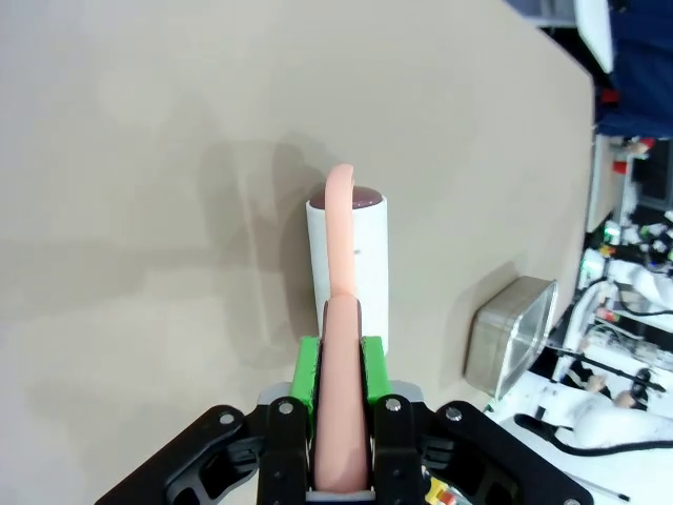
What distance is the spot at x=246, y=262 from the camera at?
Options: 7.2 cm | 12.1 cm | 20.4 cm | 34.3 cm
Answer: 20.4 cm
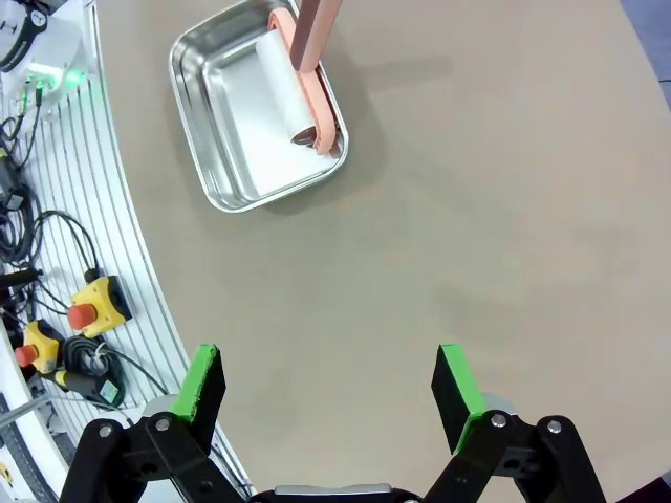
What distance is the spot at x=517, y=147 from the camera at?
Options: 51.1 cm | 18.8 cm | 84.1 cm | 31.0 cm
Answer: 31.0 cm
